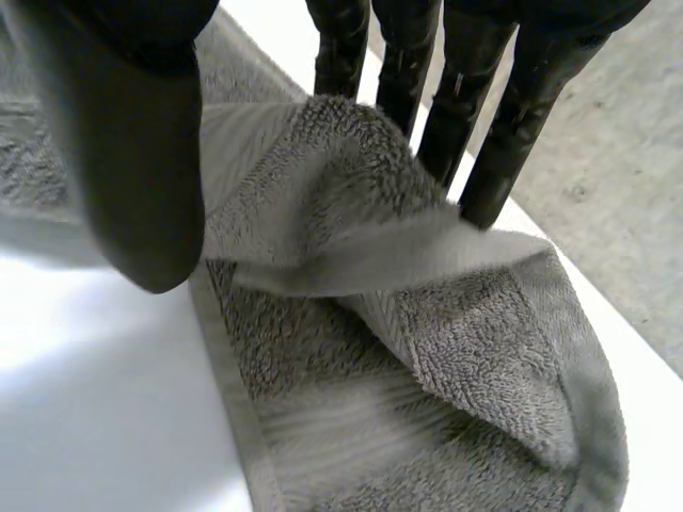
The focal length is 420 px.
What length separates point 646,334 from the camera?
22.43 inches

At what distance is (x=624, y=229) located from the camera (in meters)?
0.569

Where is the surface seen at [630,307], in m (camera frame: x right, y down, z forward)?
(0.405, 0.077, 0.577)

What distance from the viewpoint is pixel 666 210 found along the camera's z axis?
1.768ft

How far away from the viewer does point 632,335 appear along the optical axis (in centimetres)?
56.2

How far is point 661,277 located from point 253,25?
65.0cm

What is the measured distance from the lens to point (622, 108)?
1.809 feet

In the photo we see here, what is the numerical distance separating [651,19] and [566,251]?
309mm

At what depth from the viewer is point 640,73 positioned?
53.5cm

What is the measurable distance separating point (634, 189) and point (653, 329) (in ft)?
0.628

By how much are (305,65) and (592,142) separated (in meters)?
0.416

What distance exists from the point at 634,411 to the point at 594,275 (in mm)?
206

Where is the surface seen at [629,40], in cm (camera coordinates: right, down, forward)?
(37.6, -27.4, 53.7)

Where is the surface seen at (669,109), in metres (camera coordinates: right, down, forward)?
(0.417, -0.180, 0.524)

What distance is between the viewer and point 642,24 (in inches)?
20.71

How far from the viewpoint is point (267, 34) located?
0.588 meters

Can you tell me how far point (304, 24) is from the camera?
0.671 m

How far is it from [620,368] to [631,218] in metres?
0.206
